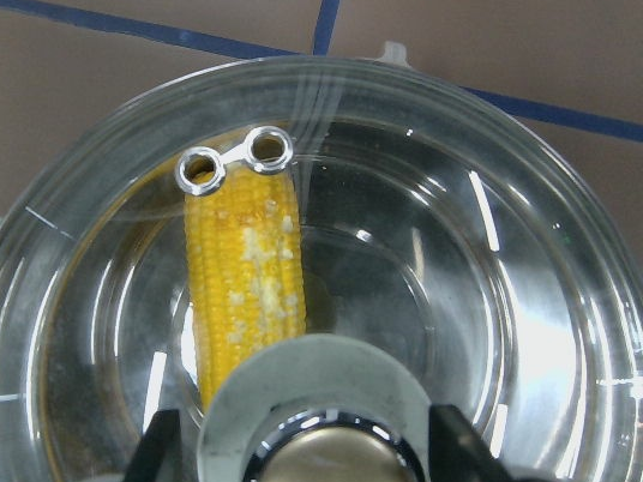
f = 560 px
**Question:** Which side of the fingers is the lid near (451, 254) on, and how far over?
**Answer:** right: 0.077 m

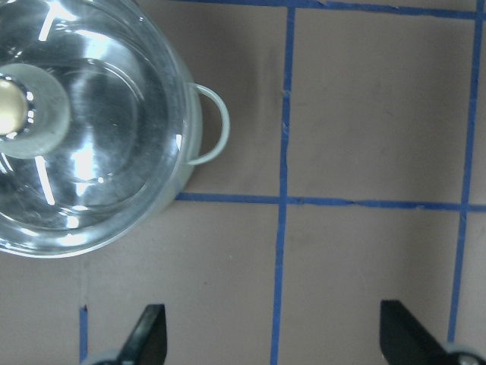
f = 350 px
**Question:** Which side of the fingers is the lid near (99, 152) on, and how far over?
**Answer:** left: 0.172 m

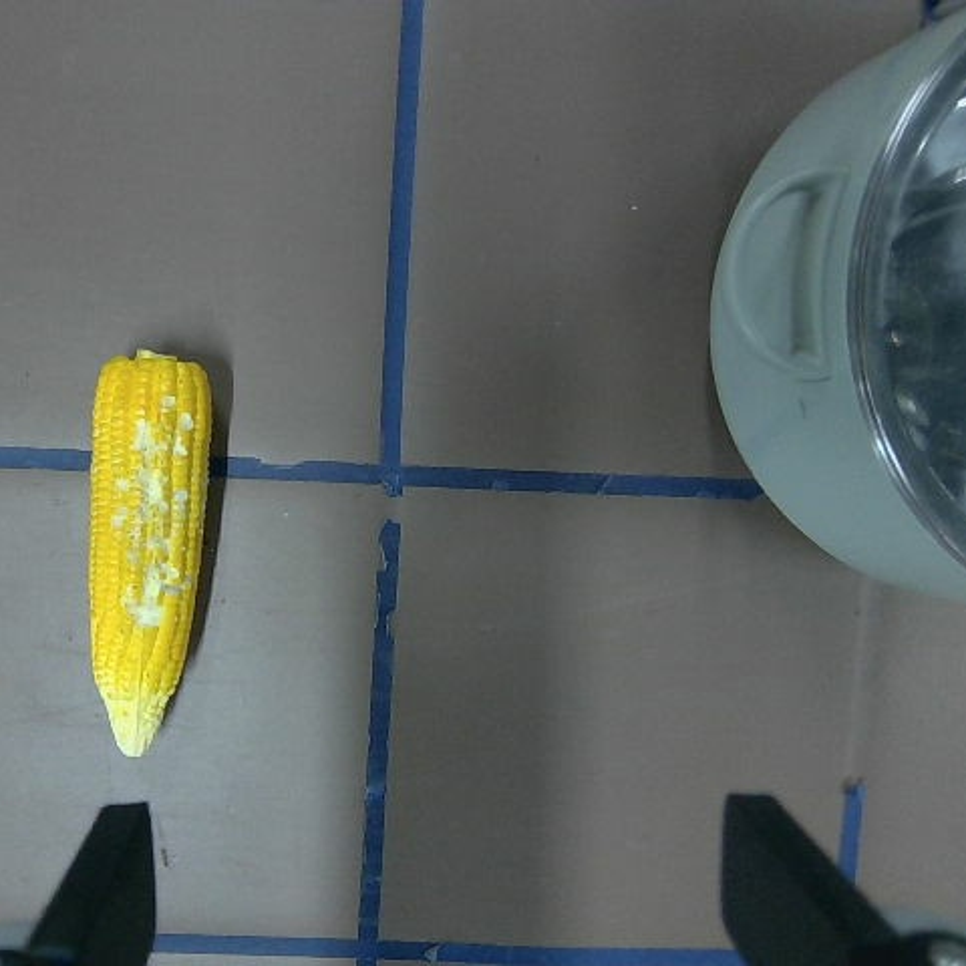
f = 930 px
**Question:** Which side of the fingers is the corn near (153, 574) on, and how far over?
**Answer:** left: 0.102 m

